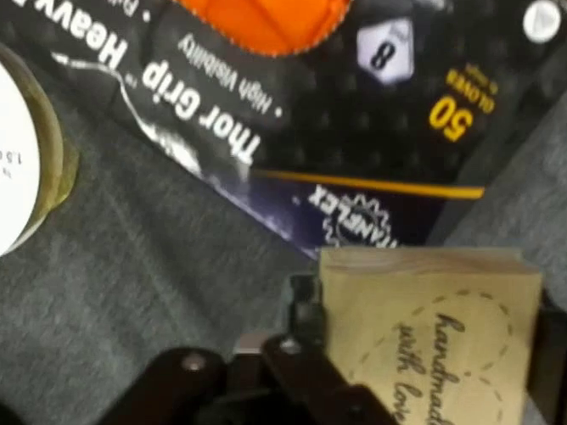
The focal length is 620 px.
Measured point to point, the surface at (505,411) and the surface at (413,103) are 8.9 centimeters apart.
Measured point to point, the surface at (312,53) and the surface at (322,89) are 1.1 centimeters apart.
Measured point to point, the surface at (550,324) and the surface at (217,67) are 11.2 centimeters apart.
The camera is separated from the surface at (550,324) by 13.7 centimeters.
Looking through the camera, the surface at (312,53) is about 17.9 centimeters away.
